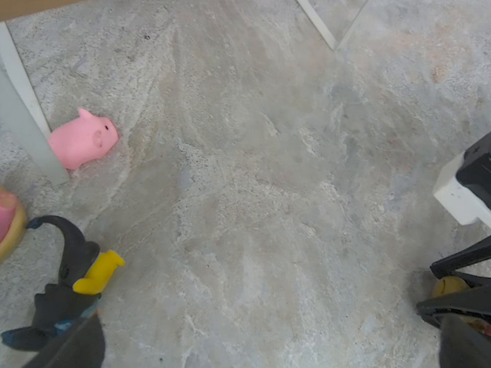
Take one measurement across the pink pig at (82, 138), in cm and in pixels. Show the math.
Actual size ≈ 3.3 cm
Opposite edges: (68, 122), (100, 158)
Apparent size = √((100 - 68)² + (158 - 122)²) = 48 px
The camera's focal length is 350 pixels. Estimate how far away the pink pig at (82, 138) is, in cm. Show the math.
Distance = focal length · actual size / apparent size = 350 · 3.3 / 48 = 24.1 cm
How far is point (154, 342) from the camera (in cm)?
23.0
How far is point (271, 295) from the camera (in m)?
0.260
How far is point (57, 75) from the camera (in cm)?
28.8
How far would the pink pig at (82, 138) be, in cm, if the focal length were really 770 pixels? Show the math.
Distance = focal length · actual size / apparent size = 770 · 3.3 / 48 = 52.9 cm
